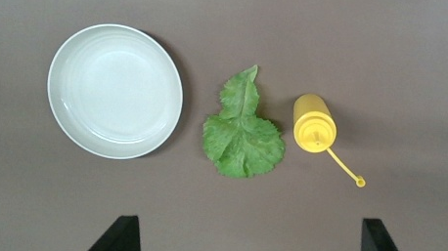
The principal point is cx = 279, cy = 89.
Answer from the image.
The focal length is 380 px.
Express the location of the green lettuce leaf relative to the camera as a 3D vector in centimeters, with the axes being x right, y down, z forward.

(-5.3, 6.3, 55.6)

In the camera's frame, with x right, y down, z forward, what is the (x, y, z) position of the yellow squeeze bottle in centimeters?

(3.7, 3.8, 41.4)

